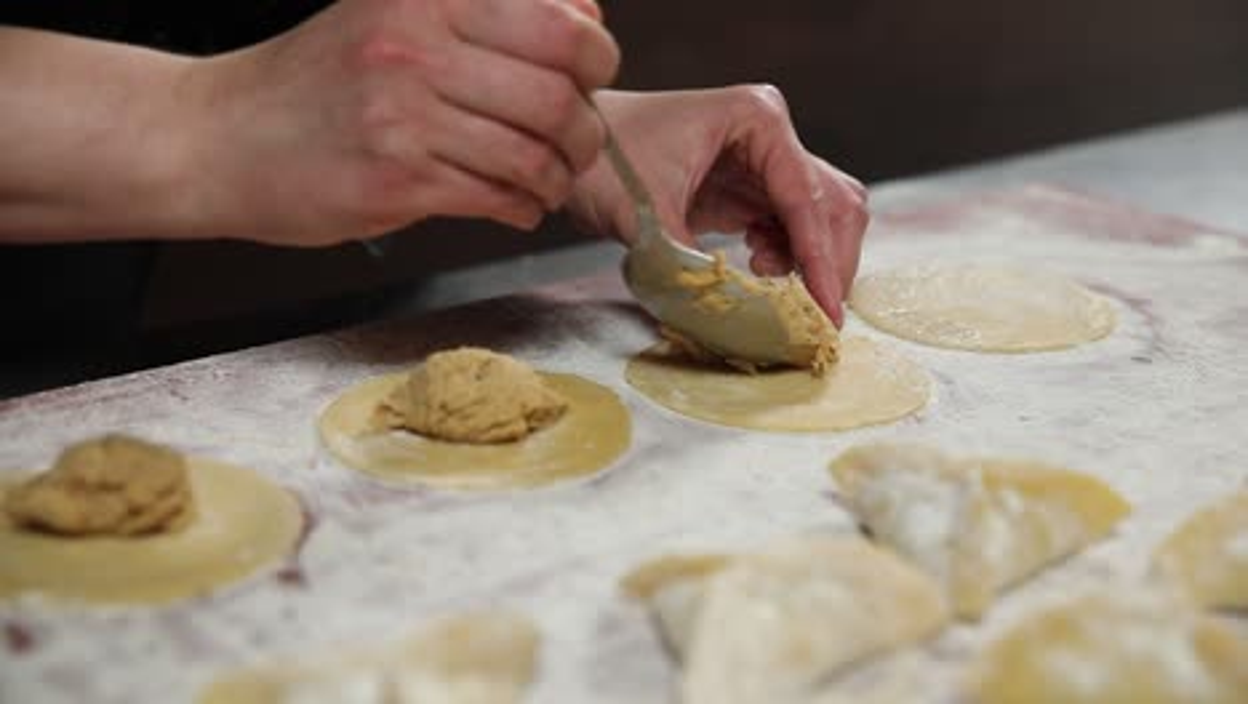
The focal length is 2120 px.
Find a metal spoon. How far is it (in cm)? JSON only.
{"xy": [689, 305], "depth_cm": 66.4}
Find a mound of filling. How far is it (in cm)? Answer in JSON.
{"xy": [473, 398], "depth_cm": 61.5}
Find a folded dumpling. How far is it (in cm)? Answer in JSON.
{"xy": [974, 516], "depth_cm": 56.9}
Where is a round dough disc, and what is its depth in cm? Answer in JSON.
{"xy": [481, 462], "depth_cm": 60.7}
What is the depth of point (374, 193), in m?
0.612
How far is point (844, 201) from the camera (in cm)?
72.6
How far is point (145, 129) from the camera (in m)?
0.613
